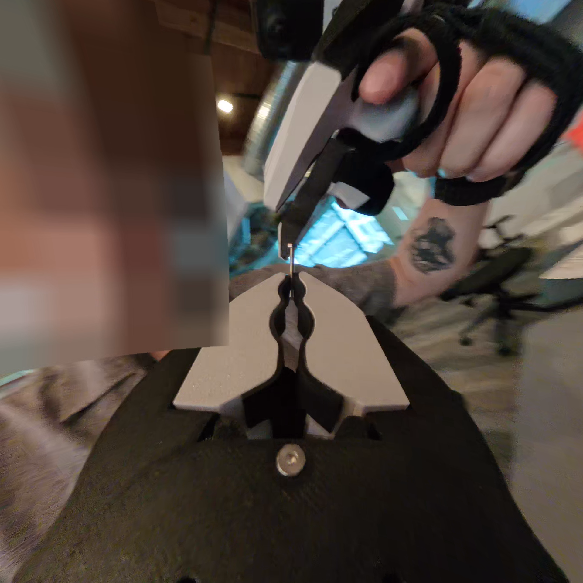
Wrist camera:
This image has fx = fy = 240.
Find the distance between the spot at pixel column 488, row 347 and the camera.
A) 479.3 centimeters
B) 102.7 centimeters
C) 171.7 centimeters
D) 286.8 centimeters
C
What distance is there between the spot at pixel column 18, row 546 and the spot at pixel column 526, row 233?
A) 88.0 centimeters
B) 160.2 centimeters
B
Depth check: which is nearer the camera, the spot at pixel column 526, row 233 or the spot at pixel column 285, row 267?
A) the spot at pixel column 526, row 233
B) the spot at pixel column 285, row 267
B
